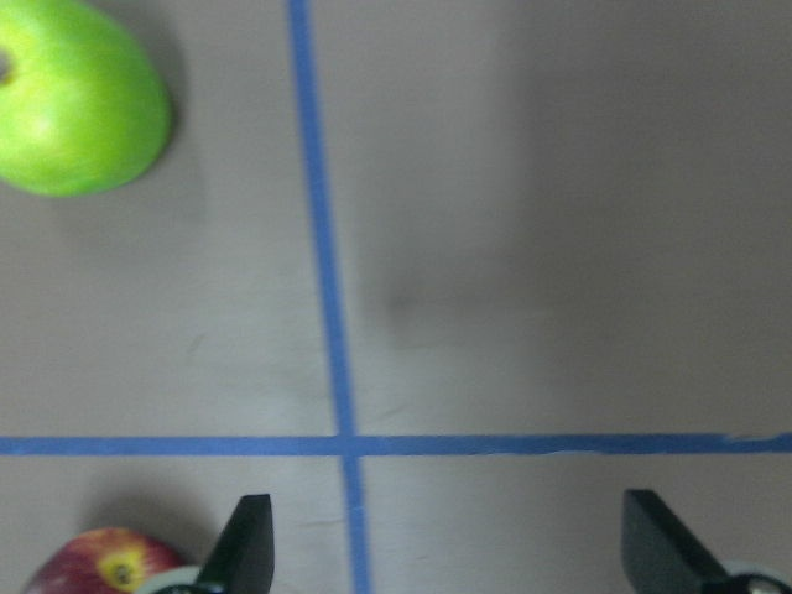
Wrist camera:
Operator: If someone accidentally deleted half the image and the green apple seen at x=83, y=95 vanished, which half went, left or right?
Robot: left
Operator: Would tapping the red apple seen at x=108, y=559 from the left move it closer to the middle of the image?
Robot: yes
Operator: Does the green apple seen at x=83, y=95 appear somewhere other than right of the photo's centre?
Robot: yes
